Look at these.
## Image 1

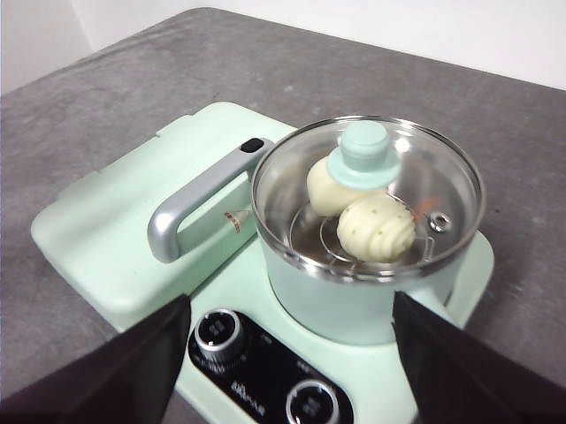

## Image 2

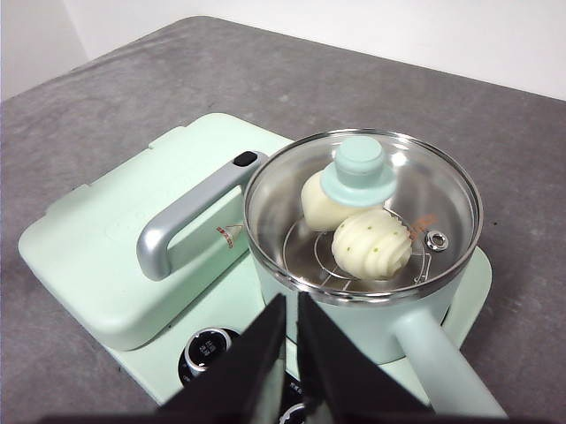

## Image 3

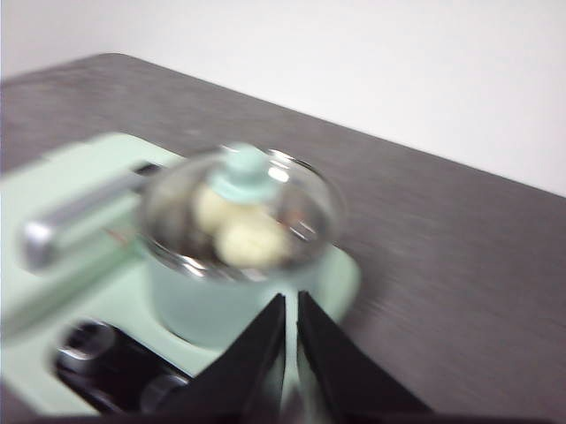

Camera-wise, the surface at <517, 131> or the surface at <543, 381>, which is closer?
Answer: The surface at <543, 381>.
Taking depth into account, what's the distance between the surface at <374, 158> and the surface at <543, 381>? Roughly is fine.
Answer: 40cm.
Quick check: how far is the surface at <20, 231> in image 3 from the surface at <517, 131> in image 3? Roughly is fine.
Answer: 66cm.
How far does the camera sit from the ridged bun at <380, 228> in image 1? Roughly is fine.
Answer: 28cm.
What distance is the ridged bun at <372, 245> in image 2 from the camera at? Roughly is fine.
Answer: 27cm.
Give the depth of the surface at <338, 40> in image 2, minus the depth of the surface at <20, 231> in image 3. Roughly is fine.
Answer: 43cm.
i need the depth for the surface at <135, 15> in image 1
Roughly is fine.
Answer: 104cm.
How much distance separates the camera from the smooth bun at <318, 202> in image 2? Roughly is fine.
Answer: 31cm.
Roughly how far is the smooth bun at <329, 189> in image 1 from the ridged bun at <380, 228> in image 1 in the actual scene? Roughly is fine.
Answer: 6cm.
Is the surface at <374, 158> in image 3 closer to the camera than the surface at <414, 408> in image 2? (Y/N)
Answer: N.
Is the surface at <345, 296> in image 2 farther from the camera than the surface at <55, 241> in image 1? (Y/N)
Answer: N.
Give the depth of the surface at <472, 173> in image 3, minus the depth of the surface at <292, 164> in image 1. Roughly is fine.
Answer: 34cm.
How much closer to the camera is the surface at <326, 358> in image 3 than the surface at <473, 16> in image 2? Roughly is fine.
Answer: 51cm.
